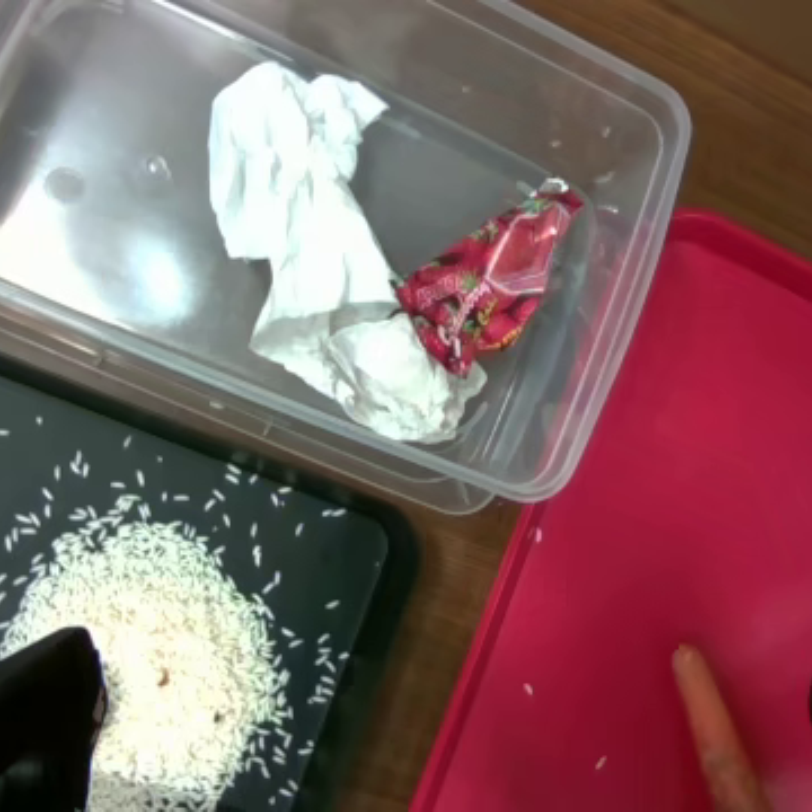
Question: Which way should the wrist shift in the image, right or left, to go from hovering above the red wrapper to hovering above the white tissue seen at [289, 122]?
(A) right
(B) left
Answer: B

Question: If something is placed just left of the white tissue in the picture, is it on the side of the white tissue that faces the red wrapper?
(A) no
(B) yes
Answer: A

Question: To reach the red tray seen at [801, 497] from the image centre, should the gripper move away from or towards the image's right edge?
(A) away from
(B) towards
Answer: B

